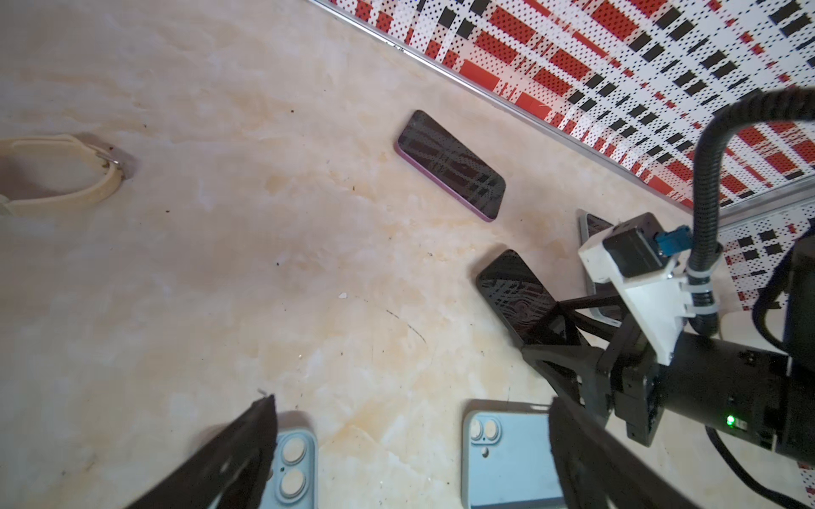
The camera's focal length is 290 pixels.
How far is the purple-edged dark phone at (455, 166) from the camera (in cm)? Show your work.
Physical span: about 14.5 cm
Endpoints: (404, 127), (501, 203)
Span in pixels = sqrt((501 - 404)^2 + (203 - 127)^2) = 123 px
Depth = focal length * physical span / span in pixels = 290 * 14.5 / 123 = 34.2 cm
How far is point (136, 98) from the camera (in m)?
0.230
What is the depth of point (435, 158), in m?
0.334
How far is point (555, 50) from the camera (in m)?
0.428
